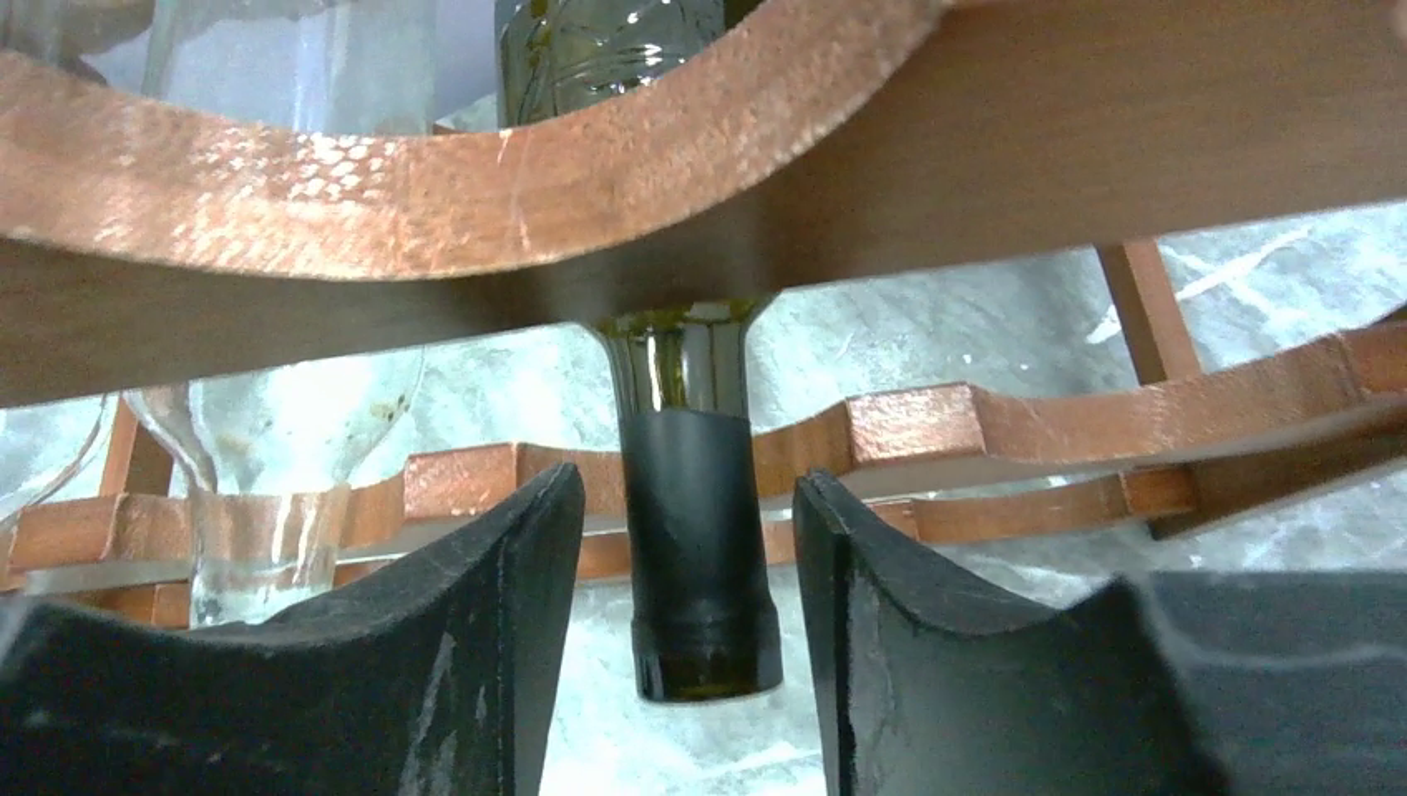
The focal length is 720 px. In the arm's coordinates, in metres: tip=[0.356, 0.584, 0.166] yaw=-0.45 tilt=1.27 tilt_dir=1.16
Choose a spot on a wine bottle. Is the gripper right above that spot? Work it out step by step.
Wine bottle: at (583, 48)
Going straight down, the gripper lands at: (688, 484)
Error right in the picture ≈ -0.016 m
Error up in the picture ≈ 0.080 m
Picture right, in the arm's axes = (cos(yaw), sin(yaw)) = (cos(-0.45), sin(-0.45)) = (0.900, -0.435)
Picture up, in the arm's axes = (-sin(yaw), cos(yaw)) = (0.435, 0.900)
Move = error right × picture right + error up × picture up = -0.016 × (0.900, -0.435) + 0.080 × (0.435, 0.900) = (0.020, 0.079) m
Goal = tip + move = (0.356, 0.584) + (0.020, 0.079) = (0.376, 0.663) m
Length of the move = √(0.020² + 0.079²) = 0.081 m
Lined up (within 0.02 m)? 0.081 ≥ 0.02, so no
